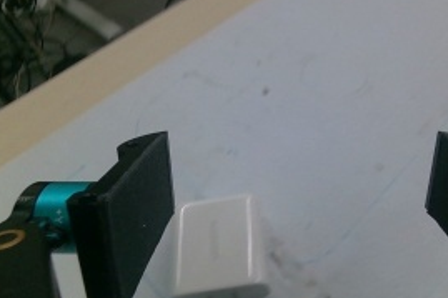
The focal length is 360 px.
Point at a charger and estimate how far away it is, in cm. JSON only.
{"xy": [220, 253], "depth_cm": 17.1}
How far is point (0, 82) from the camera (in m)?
1.172
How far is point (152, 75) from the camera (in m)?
0.294
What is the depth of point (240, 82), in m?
0.280
